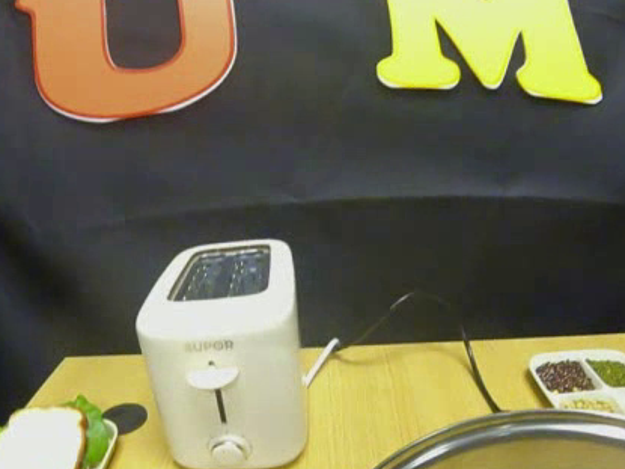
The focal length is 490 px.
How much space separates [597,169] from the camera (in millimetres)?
623

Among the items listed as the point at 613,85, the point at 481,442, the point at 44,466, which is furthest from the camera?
the point at 613,85

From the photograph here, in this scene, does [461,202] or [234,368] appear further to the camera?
[461,202]

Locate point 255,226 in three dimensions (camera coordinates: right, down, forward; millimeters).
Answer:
(-71, -12, 603)

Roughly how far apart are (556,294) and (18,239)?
2.518 feet

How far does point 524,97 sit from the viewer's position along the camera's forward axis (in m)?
0.61

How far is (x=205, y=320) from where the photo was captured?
323mm

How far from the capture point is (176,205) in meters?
0.59

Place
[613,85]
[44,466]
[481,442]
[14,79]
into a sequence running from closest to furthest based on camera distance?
[481,442]
[44,466]
[14,79]
[613,85]

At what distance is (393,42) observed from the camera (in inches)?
23.20

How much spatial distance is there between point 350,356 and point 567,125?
0.48 m

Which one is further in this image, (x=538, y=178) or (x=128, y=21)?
(x=538, y=178)

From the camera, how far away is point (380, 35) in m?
0.59

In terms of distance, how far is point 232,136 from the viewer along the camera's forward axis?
58.8 cm

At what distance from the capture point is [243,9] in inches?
22.32

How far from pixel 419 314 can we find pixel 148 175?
0.41 metres

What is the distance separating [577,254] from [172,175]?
1.872ft

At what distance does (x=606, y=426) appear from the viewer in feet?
0.74

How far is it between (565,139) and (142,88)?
0.56 meters

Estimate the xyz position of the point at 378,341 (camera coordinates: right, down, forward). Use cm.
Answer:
(9.1, 16.0, 62.8)

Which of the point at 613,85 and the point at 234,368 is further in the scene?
the point at 613,85

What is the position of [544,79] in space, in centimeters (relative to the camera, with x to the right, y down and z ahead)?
(32.6, -27.5, 60.7)

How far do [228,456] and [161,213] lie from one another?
368 millimetres
